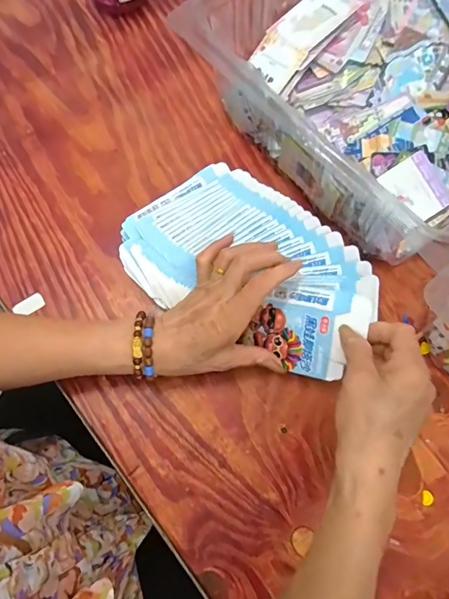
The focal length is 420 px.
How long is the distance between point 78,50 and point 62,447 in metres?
0.488

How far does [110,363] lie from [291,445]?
18.9 centimetres

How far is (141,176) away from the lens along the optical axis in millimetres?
483

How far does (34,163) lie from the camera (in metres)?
0.489

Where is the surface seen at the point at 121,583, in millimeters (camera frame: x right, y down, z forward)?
(-95, 263, 384)

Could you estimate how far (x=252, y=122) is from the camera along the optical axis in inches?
18.16

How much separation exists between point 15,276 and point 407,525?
46.3cm

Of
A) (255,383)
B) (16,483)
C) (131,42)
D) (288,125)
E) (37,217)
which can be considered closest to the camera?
(16,483)

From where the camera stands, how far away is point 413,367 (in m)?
0.300

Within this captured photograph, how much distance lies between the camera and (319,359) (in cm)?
38.0

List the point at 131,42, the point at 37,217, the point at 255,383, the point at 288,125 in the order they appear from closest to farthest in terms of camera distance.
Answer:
the point at 288,125 → the point at 255,383 → the point at 37,217 → the point at 131,42

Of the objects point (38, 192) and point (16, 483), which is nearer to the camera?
point (16, 483)

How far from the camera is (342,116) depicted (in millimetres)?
442

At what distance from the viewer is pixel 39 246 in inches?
18.15

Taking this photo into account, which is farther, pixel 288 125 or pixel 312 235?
pixel 312 235

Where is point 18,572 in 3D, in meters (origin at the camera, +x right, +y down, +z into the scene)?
(-0.121, 0.161, 0.245)

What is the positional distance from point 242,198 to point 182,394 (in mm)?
211

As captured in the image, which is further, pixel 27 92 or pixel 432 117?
pixel 27 92

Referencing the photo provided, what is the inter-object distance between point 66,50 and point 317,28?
327 mm

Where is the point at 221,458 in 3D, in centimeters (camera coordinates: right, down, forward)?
(-0.2, 15.3, 39.9)

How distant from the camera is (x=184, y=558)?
0.369m

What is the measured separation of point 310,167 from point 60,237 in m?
0.281

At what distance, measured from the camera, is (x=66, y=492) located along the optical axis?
11.86 inches
